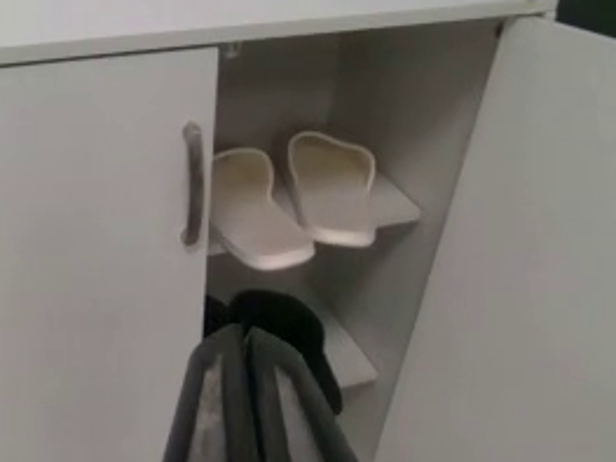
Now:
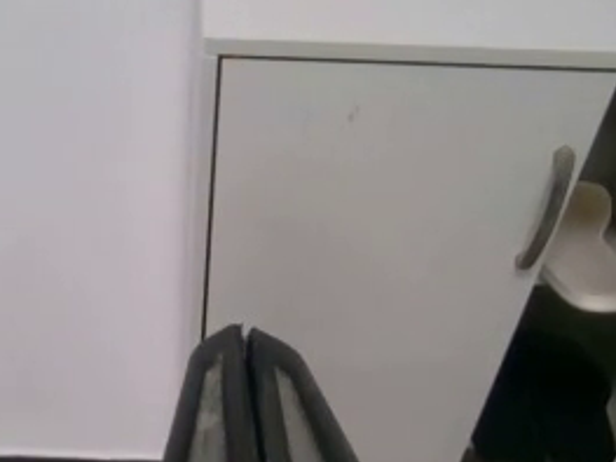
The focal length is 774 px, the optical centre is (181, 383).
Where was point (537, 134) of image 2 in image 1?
[161, 115]
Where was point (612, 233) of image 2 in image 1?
[280, 191]
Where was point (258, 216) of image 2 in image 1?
out of view
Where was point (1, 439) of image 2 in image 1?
out of view
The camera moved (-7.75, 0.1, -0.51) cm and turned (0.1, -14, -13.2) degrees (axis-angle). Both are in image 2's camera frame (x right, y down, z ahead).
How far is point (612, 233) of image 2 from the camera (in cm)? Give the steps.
In image 1: (280, 191)
Lens distortion: small
With the camera's turn undone = (280, 191) rotated by (-0.1, 14, 13.2) degrees = (526, 231)
Shift in x = 526 - 612 = -86 px
Pixels from centre = 526 - 181 = 345 px
Depth = (focal length × move right - pixels from centre × move ahead) / shift = (774 × (-7.75) - 345 × (-0.51)) / (-86) = (-5998.5 - (-175.95)) / (-86) = -5822.55 / (-86) = 67.7 cm
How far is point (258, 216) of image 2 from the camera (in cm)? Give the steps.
In image 1: out of view, so can't triangulate
Depth by eye ≈ 49.9 cm
